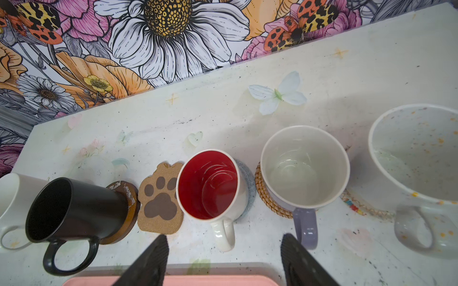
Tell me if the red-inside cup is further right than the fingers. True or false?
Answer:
False.
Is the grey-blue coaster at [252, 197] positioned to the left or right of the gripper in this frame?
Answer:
right
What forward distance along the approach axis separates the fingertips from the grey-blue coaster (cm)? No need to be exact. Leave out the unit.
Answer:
13
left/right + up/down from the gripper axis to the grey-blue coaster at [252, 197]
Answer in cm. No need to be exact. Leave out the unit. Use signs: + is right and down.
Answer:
4, 9
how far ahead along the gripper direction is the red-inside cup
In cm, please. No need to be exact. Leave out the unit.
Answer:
16
